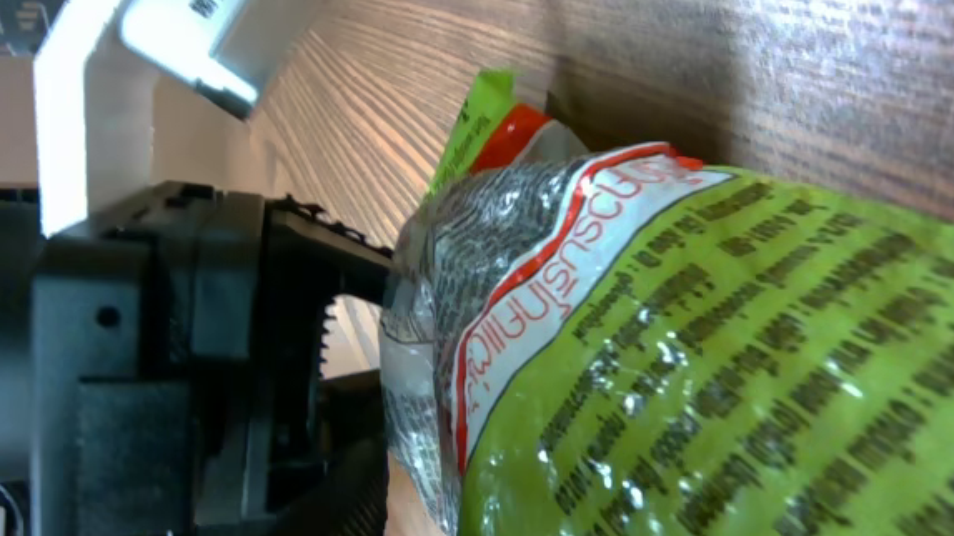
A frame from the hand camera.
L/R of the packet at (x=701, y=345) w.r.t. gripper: right
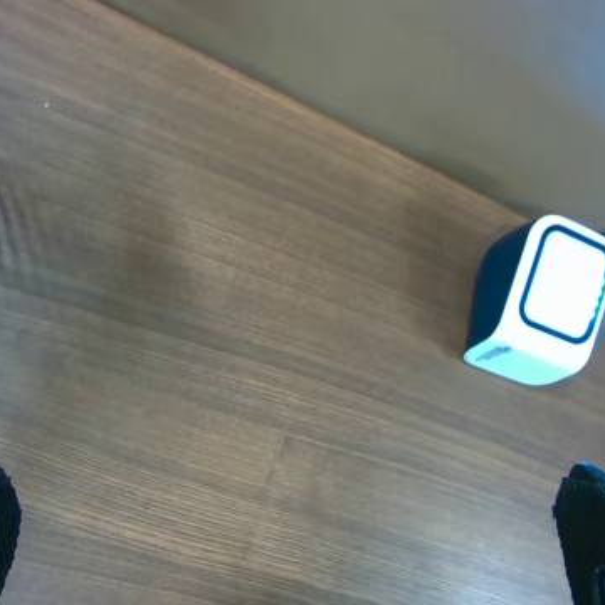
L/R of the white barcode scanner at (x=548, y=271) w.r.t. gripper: right
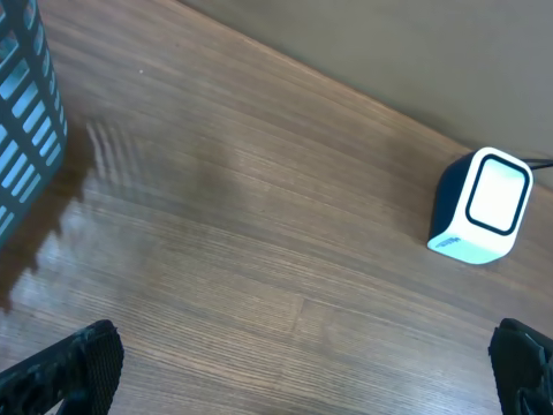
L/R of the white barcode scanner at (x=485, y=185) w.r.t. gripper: right
